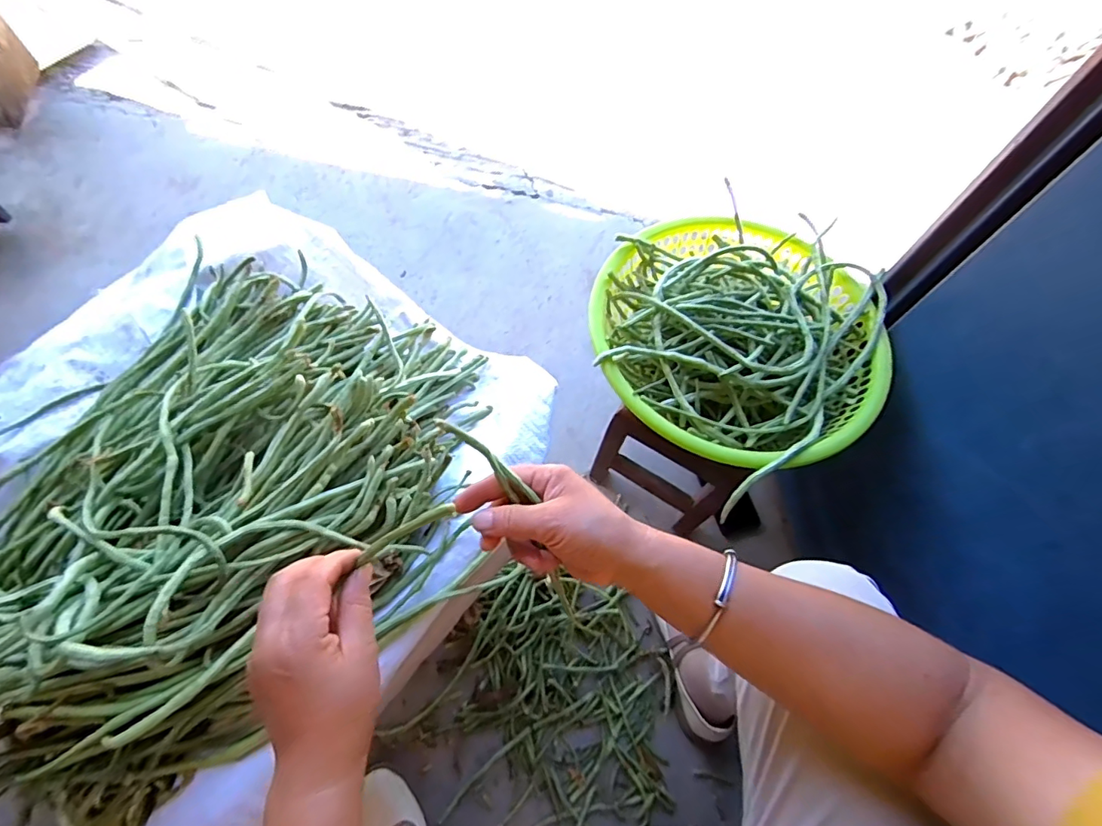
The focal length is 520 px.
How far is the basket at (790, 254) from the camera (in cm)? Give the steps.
Edge pixels: (590, 342), (889, 342)
Actual size: about 37.2 cm
Size in the image = 889 - 590 = 299 px
Distance = focal length * actual size / size in the image = 520 * 37.2 / 299 = 64.7 cm
